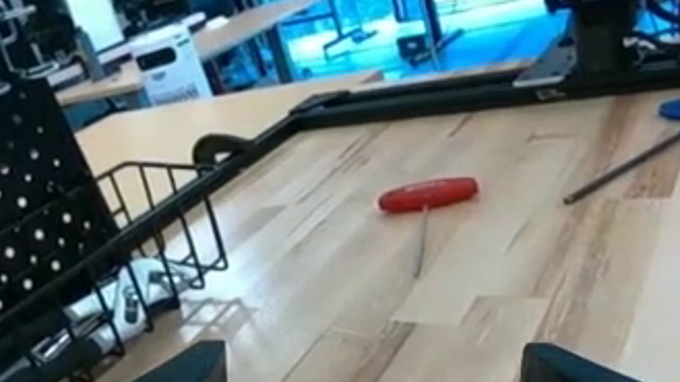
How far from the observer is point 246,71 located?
15.374ft

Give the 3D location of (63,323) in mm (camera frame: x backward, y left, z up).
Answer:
(-408, 175, -83)

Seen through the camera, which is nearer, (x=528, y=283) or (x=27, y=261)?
(x=528, y=283)

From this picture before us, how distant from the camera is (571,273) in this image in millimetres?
393

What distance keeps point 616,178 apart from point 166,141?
74.5cm

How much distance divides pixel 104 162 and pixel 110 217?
58.5cm

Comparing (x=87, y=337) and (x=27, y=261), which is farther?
(x=27, y=261)

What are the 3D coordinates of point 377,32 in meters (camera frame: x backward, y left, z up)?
(-5.051, -0.263, 1.152)

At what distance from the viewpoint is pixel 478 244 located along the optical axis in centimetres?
45.7

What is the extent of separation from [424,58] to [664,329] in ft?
14.145

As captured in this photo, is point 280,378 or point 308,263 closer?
point 280,378

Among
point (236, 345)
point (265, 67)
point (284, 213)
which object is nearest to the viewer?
point (236, 345)

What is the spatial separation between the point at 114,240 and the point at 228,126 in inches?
21.28

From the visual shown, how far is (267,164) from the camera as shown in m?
0.775

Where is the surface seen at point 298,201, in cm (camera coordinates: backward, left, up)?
(-63.0, 4.0, -1.1)

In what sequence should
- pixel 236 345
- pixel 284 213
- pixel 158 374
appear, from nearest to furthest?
pixel 158 374 < pixel 236 345 < pixel 284 213

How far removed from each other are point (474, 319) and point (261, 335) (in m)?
0.136

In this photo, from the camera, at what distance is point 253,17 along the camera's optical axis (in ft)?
14.168

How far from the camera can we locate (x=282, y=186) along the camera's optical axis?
0.682 m

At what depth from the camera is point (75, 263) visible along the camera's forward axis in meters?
0.487

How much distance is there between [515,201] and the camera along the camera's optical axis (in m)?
0.502

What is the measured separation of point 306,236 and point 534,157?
20.0 centimetres

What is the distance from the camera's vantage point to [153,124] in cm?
123.1
